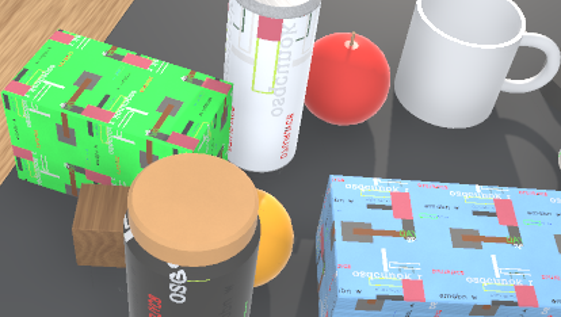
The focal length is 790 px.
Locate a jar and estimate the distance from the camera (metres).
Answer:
(190,267), 0.346 metres

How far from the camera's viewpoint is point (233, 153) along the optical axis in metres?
0.532

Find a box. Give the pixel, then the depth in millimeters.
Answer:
[461,272], 422 millimeters

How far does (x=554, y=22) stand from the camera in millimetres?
709

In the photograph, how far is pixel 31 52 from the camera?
2.041 metres

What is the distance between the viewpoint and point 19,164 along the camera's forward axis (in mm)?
504

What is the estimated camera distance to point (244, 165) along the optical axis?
534mm

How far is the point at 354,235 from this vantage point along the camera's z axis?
43.2 cm

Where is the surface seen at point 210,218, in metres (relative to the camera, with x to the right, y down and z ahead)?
(-0.030, 0.026, 0.346)

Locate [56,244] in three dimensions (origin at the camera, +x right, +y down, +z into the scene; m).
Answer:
(-0.135, 0.052, 0.482)

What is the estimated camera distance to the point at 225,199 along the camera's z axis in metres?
0.354

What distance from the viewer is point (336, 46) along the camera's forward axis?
549mm
